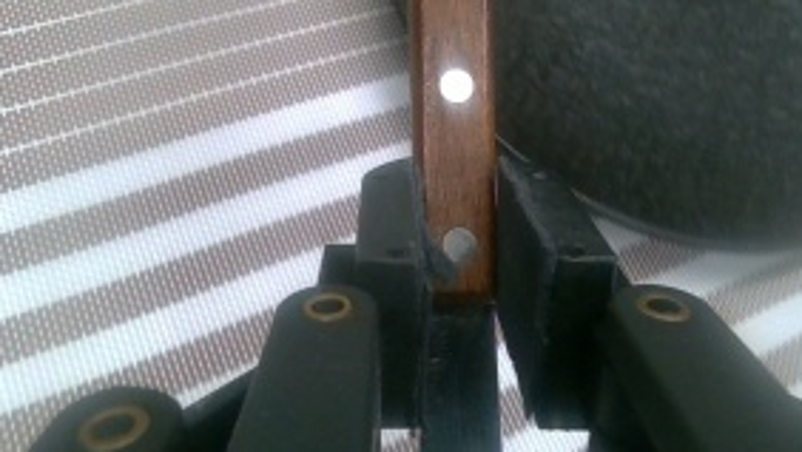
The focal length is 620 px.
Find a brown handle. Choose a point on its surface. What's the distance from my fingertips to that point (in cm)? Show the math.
Where the fingertips would meet: pixel (450, 216), depth ≈ 11.2 cm
Brown handle: pixel (450, 46), depth ≈ 10.0 cm
Ahead = object depth - fingertip depth = 10.0 - 11.2 = -1.2 cm
Right of the fingertips ≈ -0.1 cm
Down from the fingertips ≈ -2.8 cm
Distance = √(ahead² + right² + down²) = √((-1.2)² + (-0.1)² + (-2.8)²) = 3.0 cm
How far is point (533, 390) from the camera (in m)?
0.08
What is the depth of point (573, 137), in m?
0.19
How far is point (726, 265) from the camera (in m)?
0.20
